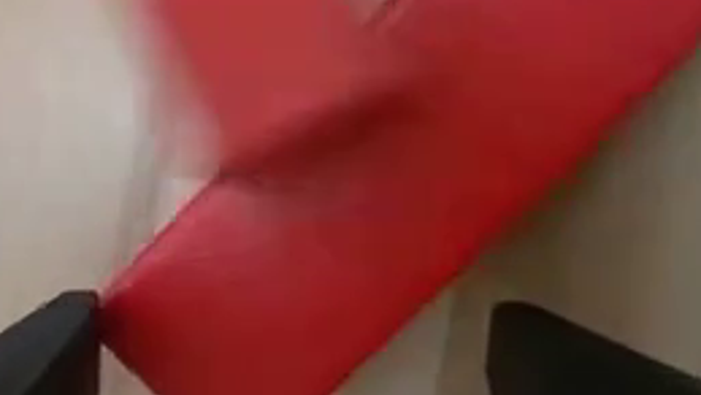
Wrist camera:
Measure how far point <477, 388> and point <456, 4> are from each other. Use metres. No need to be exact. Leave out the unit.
0.06
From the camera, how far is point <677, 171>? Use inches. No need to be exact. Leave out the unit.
5
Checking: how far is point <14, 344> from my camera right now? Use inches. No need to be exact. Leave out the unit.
3
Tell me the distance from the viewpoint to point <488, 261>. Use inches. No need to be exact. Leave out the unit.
5
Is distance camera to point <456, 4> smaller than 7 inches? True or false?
true
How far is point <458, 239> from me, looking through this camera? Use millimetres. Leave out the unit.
108
